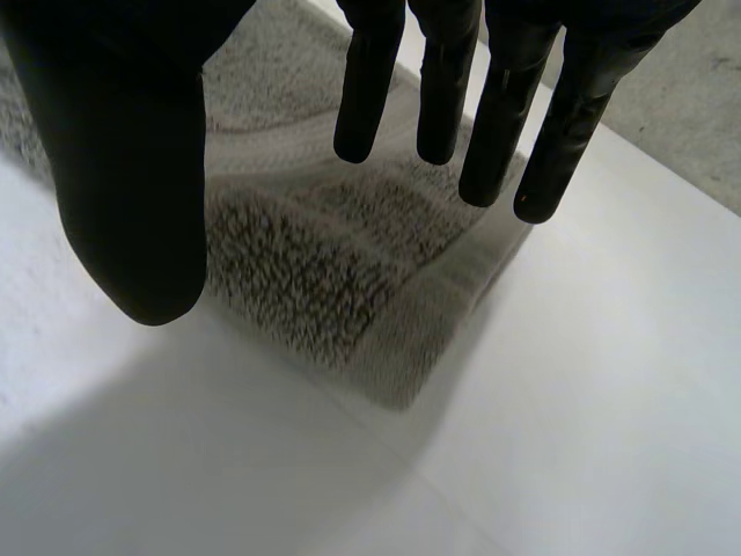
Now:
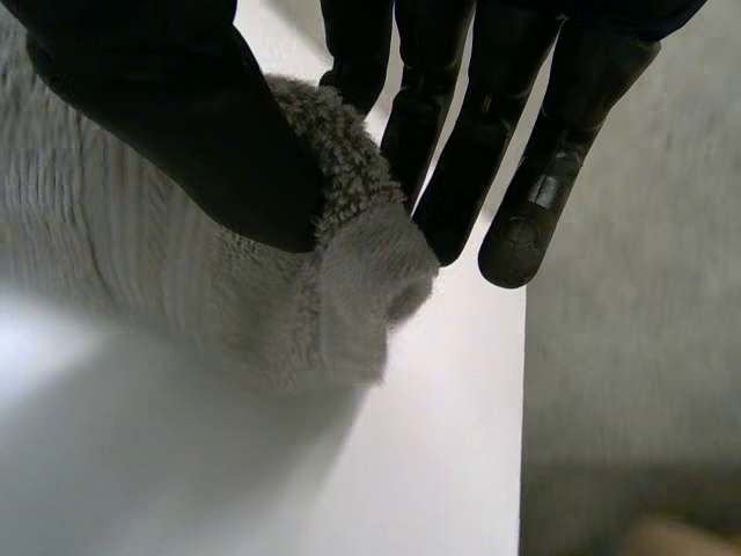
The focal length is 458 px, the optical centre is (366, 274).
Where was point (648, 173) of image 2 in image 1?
out of view
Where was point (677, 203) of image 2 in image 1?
out of view
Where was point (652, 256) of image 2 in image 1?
out of view
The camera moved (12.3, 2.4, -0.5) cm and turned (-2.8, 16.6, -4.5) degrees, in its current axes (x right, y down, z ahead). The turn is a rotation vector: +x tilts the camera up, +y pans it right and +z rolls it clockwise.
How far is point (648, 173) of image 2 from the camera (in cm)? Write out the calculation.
Same point in image 1: out of view, so can't triangulate
Estimated depth ≈ 55.8 cm
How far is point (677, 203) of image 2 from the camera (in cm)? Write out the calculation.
Same point in image 1: out of view, so can't triangulate
Estimated depth ≈ 55.5 cm
